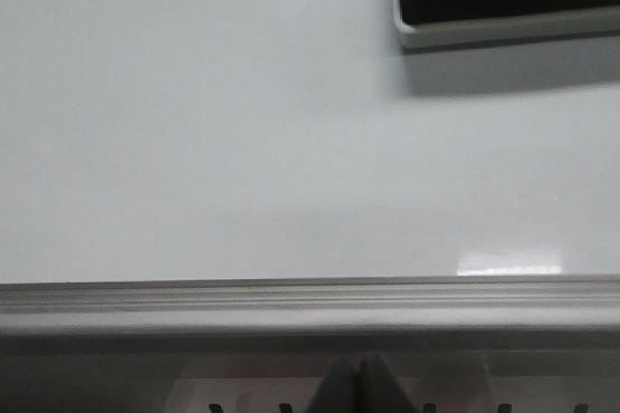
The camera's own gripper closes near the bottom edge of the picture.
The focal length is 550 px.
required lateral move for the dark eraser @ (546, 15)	right
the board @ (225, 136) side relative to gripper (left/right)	left
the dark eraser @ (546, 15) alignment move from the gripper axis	right: 2.6 inches, up: 3.1 inches
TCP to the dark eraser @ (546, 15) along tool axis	4.3 inches
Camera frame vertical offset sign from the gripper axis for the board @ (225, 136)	up
